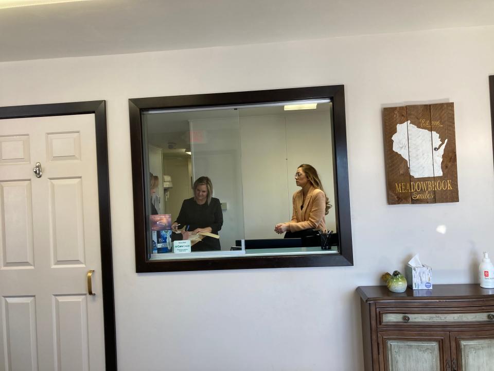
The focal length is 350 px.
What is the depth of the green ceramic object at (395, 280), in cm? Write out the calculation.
Edges: (382, 281), (406, 281)
Actual span ≈ 14.9 cm
Span in pixels = 406 − 382 = 24 px
Distance = focal length × actual span ÷ span in pixels = 350 × 14.9 ÷ 24 = 217.3 cm
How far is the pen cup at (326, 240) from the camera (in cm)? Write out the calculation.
Edges: (325, 230), (325, 250)
Actual span ≈ 13.5 cm
Span in pixels = 250 − 230 = 20 px
Distance = focal length × actual span ÷ span in pixels = 350 × 13.5 ÷ 20 = 236.2 cm
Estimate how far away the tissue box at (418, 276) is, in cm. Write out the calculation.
Edges: (405, 276), (431, 276)
Actual span ≈ 16.2 cm
Span in pixels = 431 − 405 = 26 px
Distance = focal length × actual span ÷ span in pixels = 350 × 16.2 ÷ 26 = 218.1 cm
